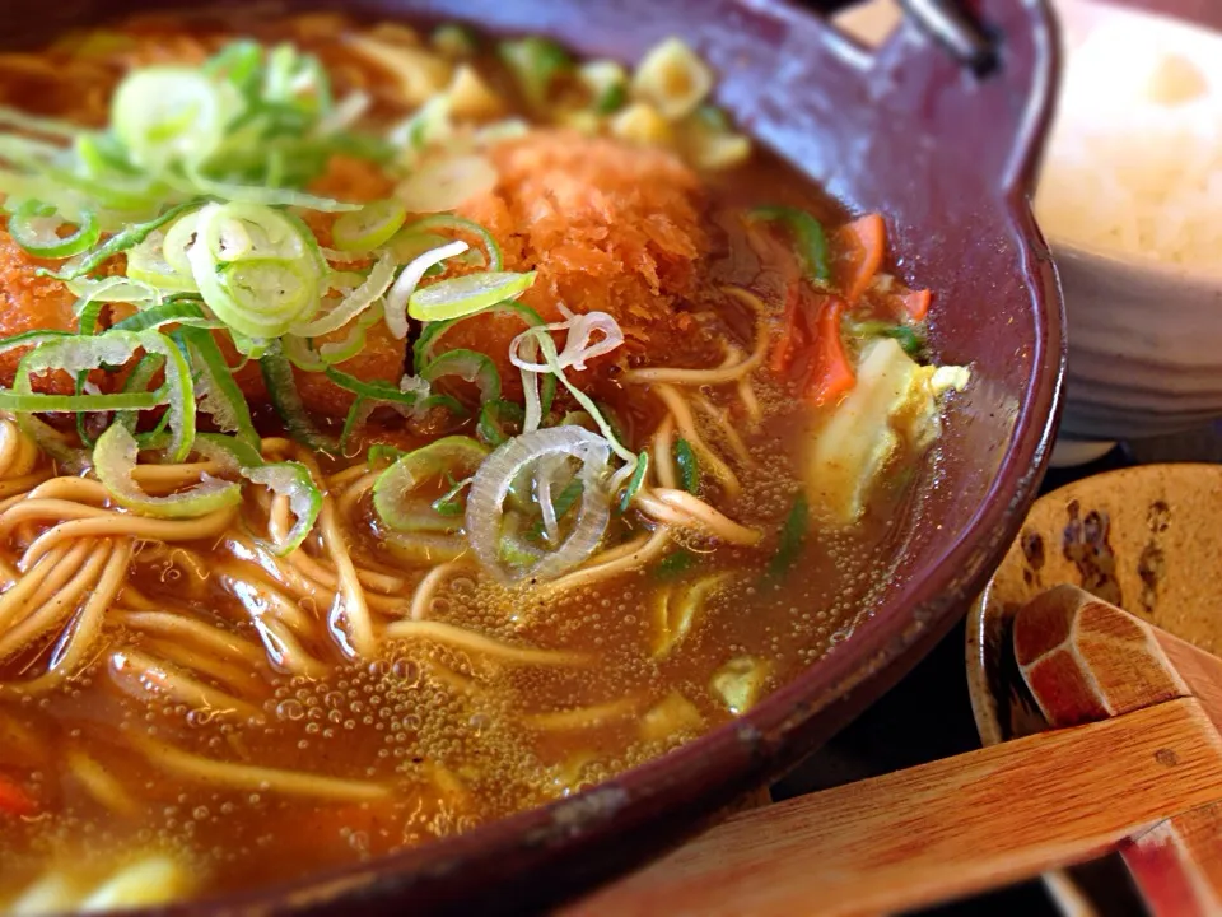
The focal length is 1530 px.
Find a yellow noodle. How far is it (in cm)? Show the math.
Position in the image: (259, 776)
Edge pixels: (134, 743), (386, 796)
Size in pixels = √((386 − 134)² + (796 − 743)²) = 258 px
True size ≈ 4.5 cm
Depth = focal length × true size / size in pixels = 1530 × 4.5 / 258 = 26.7 cm
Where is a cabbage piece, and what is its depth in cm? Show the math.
Position in the image: (876, 428)
Edge pixels: (815, 512), (920, 366)
Size in pixels = √((920 − 815)² + (512 − 366)²) = 180 px
True size ≈ 3.8 cm
Depth = focal length × true size / size in pixels = 1530 × 3.8 / 180 = 32.3 cm
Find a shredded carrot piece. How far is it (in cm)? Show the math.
Position in the image: (829, 358)
Edge pixels: (825, 404), (831, 297)
Size in pixels = √((831 − 825)² + (404 − 297)²) = 107 px
True size ≈ 2.4 cm
Depth = focal length × true size / size in pixels = 1530 × 2.4 / 107 = 34.3 cm
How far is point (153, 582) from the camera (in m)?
0.297
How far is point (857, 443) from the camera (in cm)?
32.3
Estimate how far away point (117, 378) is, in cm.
31.5
